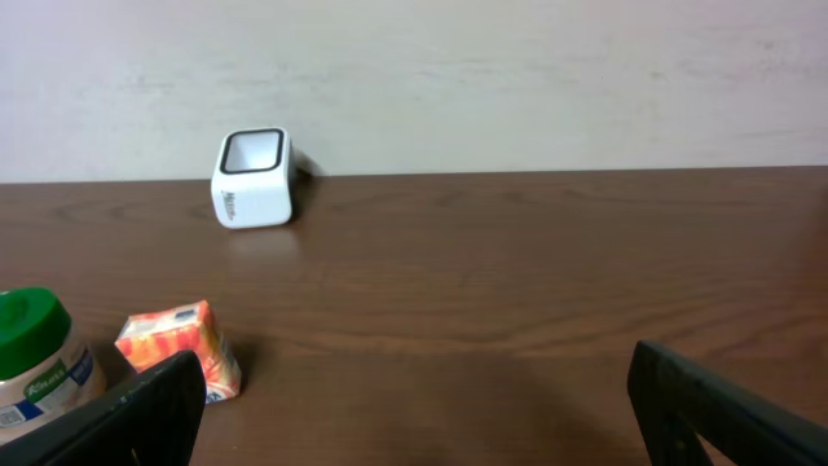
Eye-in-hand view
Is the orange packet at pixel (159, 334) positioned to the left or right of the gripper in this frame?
Left.
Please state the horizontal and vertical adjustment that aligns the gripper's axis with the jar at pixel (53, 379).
22.5 cm left, 12.2 cm down.
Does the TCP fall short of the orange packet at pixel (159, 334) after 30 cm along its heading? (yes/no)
No.
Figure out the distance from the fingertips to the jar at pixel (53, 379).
28.5 cm.
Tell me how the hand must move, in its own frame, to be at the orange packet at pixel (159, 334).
15.3 cm left, 9.1 cm down, 13.2 cm forward.
